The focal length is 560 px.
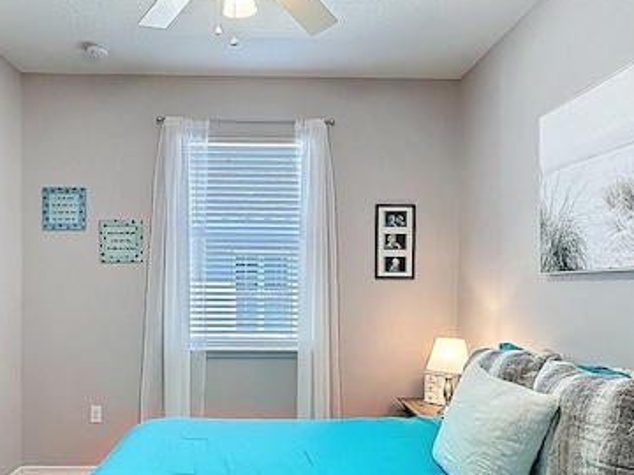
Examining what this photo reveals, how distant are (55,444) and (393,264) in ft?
8.38

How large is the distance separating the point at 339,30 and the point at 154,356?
7.38 ft

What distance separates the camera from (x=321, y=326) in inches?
143

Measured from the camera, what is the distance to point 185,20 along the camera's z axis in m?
2.92

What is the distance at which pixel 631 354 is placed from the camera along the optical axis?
82.8 inches

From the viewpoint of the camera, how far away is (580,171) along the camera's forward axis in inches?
94.6

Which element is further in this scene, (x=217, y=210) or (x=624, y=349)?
(x=217, y=210)

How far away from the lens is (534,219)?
2.84m

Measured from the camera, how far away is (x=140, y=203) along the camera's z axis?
12.0 feet

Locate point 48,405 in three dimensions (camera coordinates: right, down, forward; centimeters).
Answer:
(-179, 112, 351)

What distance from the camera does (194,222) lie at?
12.0 feet

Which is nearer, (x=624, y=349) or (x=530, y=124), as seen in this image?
(x=624, y=349)

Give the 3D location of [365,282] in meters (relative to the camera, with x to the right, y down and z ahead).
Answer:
(0.31, 0.31, 3.80)

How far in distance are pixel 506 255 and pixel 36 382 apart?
302cm

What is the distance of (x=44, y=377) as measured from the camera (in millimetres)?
3524

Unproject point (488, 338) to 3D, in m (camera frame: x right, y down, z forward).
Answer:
(0.98, 0.60, 3.32)

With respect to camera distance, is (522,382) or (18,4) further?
(18,4)

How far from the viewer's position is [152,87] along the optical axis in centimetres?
373

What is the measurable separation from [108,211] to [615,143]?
286cm

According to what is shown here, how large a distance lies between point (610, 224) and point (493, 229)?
3.76 feet

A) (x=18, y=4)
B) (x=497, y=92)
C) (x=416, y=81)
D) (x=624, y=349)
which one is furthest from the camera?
(x=416, y=81)

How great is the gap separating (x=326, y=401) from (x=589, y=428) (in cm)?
219

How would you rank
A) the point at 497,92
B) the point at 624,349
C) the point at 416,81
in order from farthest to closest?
the point at 416,81 > the point at 497,92 > the point at 624,349
